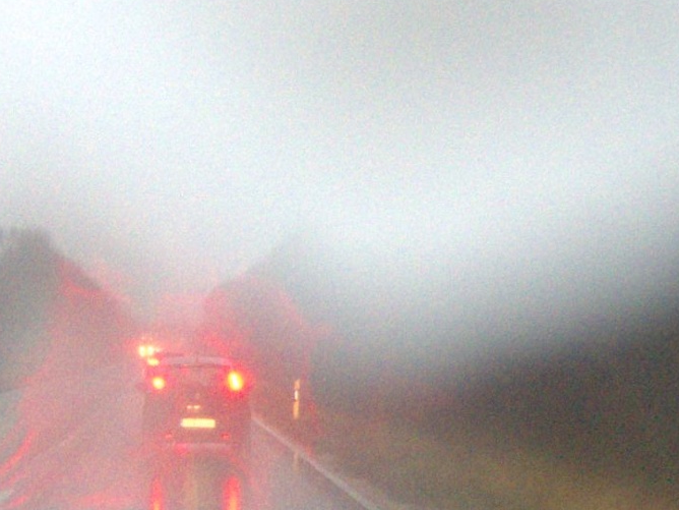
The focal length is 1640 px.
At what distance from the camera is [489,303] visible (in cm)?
3455

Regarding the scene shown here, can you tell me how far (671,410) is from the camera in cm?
2549

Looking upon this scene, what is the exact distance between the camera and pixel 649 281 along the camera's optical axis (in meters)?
25.4

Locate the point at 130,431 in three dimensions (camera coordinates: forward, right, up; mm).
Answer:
(23649, -3034, -2438)

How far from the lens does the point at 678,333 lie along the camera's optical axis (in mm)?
25100

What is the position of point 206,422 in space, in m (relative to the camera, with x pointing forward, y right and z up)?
(23.79, -1.94, -2.33)

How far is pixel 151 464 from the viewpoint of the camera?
77.6ft

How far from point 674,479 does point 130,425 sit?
767cm

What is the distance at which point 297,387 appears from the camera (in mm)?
36689

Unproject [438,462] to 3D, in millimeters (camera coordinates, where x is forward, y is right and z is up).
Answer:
(22654, 1356, -2730)

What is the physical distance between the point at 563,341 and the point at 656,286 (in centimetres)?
577

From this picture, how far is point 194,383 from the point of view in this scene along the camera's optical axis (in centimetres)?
2388

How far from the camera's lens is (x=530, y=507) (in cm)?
1640

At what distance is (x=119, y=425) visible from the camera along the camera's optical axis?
2366 cm
